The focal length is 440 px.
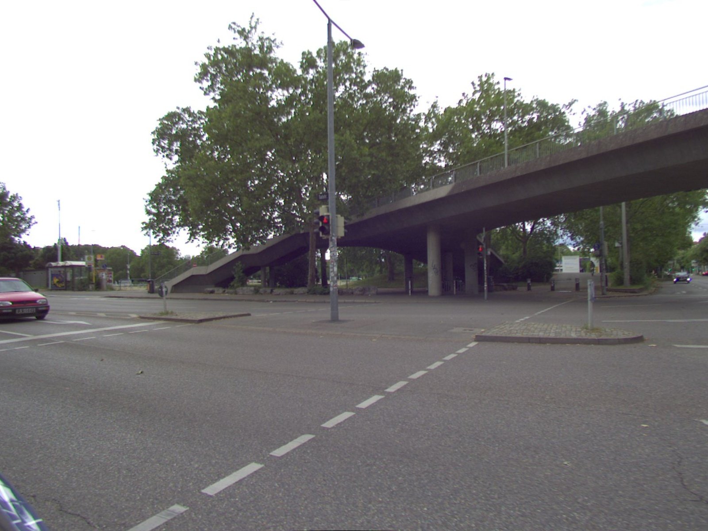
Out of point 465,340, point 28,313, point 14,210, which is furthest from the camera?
point 14,210

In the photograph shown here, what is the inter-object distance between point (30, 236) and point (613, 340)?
63547 millimetres

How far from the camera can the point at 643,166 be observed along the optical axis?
16840 millimetres

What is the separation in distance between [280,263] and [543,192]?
72.6 feet

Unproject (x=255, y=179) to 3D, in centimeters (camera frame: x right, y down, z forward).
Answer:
(-638, -541, 2853)

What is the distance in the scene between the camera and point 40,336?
10.9 metres

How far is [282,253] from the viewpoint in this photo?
3321cm

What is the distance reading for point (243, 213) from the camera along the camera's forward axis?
26.5m

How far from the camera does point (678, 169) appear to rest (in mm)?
16948

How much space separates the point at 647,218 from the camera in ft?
104

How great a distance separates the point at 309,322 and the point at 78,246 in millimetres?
43705

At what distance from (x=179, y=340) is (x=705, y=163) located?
1865 centimetres

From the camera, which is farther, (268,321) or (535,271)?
(535,271)

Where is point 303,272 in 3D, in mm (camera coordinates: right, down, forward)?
(-4577, 593, 40308)

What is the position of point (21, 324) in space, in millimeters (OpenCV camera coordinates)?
(-10595, 1814, 13921)

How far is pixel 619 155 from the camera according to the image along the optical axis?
1706 centimetres

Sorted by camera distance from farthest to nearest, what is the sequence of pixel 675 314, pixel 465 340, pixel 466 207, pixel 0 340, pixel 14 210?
pixel 14 210, pixel 466 207, pixel 675 314, pixel 0 340, pixel 465 340

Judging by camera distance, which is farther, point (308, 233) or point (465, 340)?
point (308, 233)

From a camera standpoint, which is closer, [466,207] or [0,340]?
[0,340]

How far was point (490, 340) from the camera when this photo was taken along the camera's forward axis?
8.72m

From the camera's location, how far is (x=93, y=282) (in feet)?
135

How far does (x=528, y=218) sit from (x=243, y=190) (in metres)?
16.9

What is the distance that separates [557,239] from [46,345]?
4764 cm
